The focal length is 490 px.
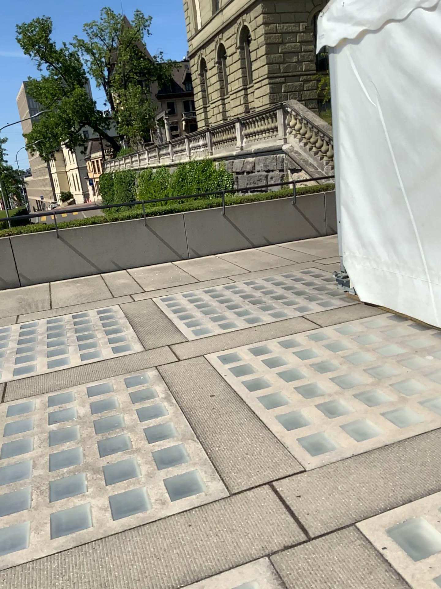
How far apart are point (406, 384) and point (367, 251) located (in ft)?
5.89

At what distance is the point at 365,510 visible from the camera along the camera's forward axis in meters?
2.05

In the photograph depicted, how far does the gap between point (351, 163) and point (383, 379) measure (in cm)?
236

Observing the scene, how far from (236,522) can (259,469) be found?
0.37m

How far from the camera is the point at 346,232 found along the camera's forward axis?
193 inches

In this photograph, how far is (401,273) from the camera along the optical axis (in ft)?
13.8

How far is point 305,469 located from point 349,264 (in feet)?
9.69

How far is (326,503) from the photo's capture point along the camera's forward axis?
211 cm

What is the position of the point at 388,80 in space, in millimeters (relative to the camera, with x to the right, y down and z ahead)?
(1336, -1641, 3855)

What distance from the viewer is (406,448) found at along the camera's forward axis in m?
2.44

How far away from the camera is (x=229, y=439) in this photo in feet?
8.73

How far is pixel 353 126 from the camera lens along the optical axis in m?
4.62

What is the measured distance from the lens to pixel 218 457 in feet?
8.16

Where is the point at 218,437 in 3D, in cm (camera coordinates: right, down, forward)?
(-1, 82, 268)

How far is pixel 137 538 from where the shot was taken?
199 cm

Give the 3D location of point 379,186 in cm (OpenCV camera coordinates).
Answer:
(140, -89, 426)
